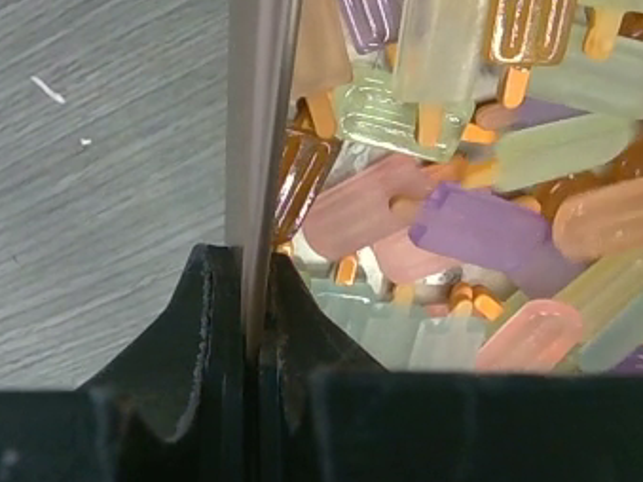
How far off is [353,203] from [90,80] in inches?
3.20

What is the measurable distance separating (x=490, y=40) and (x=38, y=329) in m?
0.17

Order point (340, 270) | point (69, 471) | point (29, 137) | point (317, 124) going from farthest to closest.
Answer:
1. point (29, 137)
2. point (340, 270)
3. point (317, 124)
4. point (69, 471)

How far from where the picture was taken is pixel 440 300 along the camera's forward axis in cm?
19.1

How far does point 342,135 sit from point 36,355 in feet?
0.48

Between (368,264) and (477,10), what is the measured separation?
6.6 centimetres

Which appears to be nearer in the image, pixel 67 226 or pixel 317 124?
pixel 317 124

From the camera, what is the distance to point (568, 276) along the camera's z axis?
0.612ft

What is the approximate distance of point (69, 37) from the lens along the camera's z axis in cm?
19.0

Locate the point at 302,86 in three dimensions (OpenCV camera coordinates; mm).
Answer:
(-4, -33, 159)

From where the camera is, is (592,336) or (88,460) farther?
(592,336)

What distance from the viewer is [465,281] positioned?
18.8 centimetres

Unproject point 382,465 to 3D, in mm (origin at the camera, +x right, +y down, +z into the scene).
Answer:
(2, 9, 32)

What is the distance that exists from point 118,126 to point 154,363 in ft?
0.43

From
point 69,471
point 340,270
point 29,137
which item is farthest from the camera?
point 29,137

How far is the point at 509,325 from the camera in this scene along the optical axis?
0.631 feet

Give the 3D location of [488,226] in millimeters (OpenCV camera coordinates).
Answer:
(39, -4, 179)

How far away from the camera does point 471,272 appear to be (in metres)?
0.19

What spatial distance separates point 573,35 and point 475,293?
6.7cm

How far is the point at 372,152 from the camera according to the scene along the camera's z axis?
0.17 metres

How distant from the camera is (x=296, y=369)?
0.09 m

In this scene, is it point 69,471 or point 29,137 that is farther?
point 29,137

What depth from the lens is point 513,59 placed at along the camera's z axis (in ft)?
0.51
